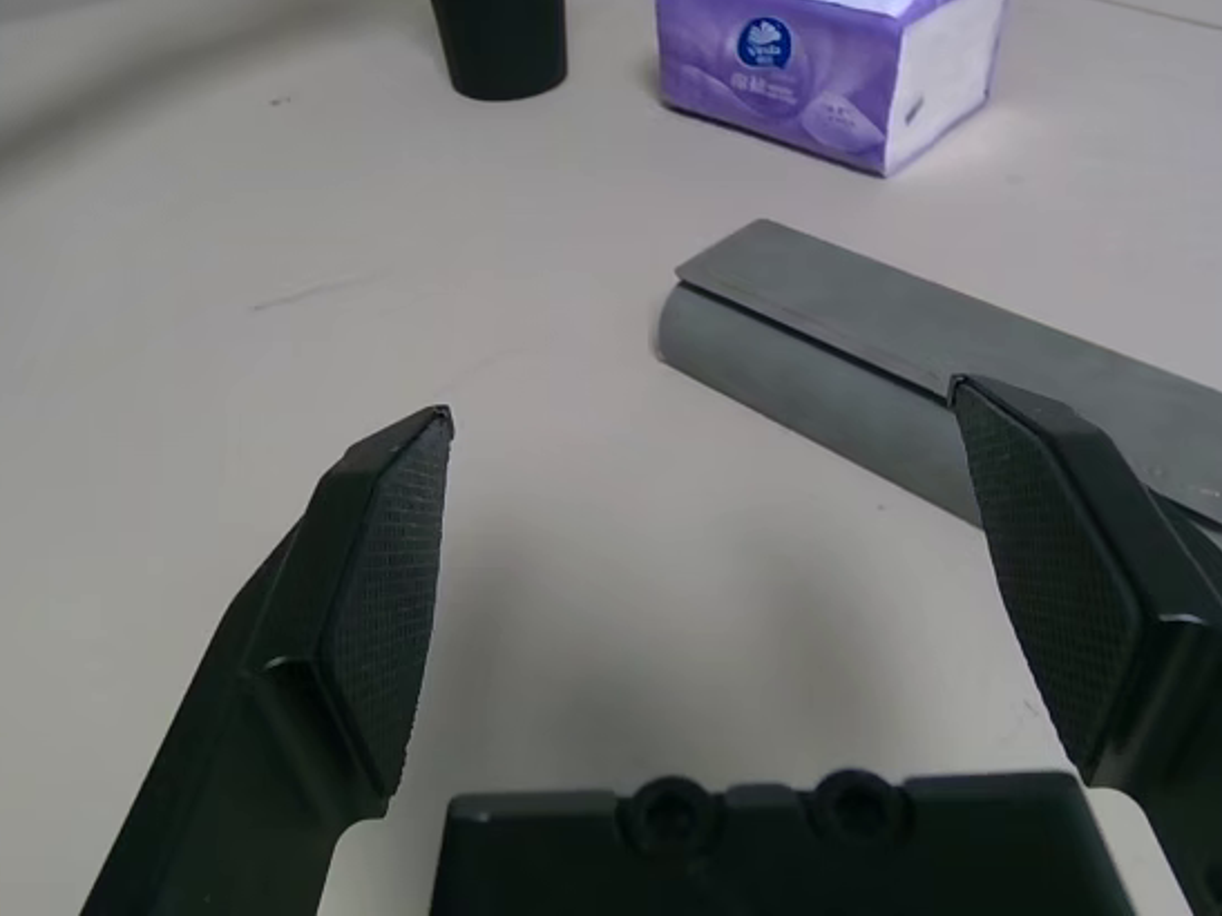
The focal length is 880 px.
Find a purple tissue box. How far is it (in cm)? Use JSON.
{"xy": [858, 61], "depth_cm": 33.2}
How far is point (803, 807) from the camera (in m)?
0.062
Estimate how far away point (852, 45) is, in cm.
33.1
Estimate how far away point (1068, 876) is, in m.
0.057
